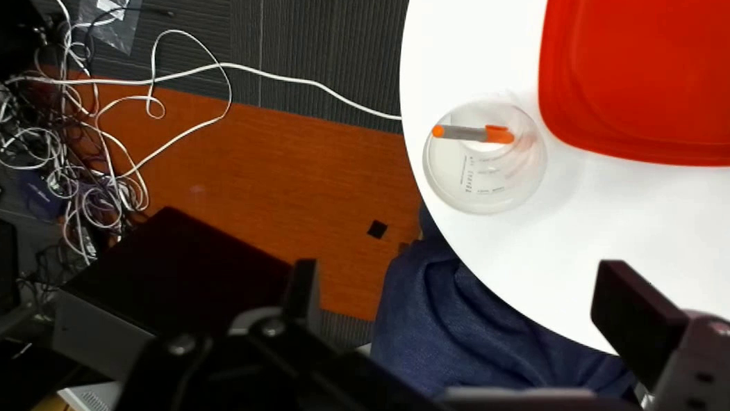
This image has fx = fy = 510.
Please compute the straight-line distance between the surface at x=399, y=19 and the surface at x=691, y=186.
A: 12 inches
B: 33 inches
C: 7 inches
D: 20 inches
B: 33 inches
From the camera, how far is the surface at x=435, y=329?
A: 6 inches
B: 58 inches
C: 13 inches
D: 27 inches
D: 27 inches
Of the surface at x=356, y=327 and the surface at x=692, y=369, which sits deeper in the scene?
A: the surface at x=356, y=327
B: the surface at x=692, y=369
A: the surface at x=356, y=327
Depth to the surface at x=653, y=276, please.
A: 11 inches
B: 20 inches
B: 20 inches
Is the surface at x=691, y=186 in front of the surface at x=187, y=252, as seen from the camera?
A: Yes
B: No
A: Yes
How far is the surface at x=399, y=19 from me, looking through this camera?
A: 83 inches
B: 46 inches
B: 46 inches
